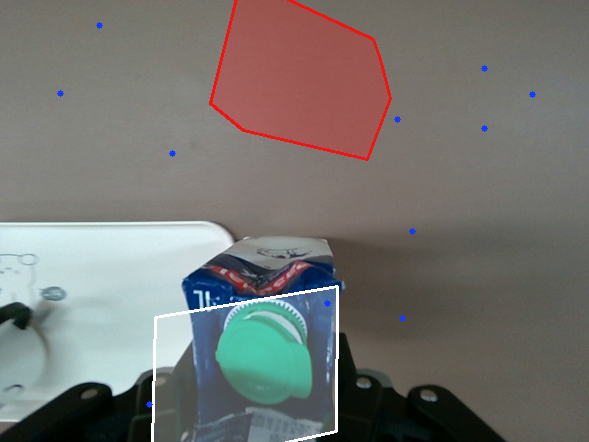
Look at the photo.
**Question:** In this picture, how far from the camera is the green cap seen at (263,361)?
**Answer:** 12.0 centimeters

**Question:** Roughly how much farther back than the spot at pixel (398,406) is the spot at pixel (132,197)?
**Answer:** 25.3 centimeters

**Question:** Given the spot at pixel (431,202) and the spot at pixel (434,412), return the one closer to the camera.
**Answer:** the spot at pixel (434,412)

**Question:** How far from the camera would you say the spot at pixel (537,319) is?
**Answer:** 36.0 centimeters

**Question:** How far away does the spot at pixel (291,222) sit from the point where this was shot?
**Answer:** 35.9 centimeters

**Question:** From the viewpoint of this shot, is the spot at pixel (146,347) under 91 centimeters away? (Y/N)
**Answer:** Y

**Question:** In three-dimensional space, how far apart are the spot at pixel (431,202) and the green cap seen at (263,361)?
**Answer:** 28.0 centimeters

